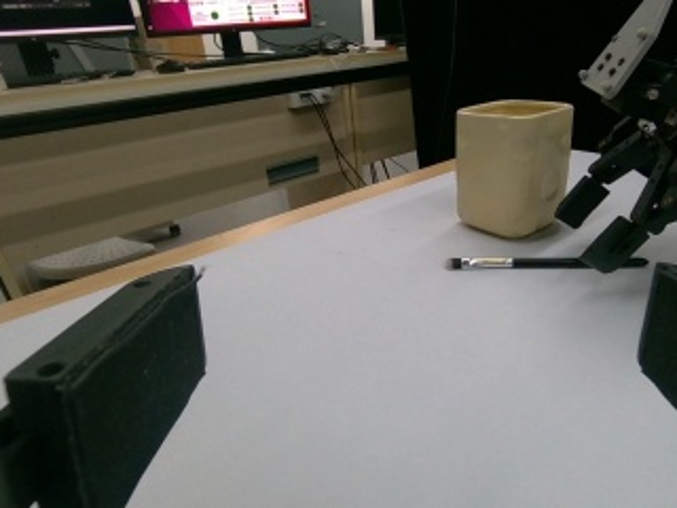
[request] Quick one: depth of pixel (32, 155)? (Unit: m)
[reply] About 1.25 m
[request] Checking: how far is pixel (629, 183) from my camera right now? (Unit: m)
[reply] About 0.50 m
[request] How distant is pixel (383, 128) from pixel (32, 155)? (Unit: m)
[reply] About 1.17 m
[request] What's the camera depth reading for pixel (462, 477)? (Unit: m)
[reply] About 0.20 m
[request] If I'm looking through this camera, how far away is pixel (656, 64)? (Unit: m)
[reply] About 0.26 m
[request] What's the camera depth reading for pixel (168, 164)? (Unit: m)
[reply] About 1.44 m
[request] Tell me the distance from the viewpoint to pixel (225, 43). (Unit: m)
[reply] About 1.82 m
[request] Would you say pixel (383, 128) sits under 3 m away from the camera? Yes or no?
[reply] Yes
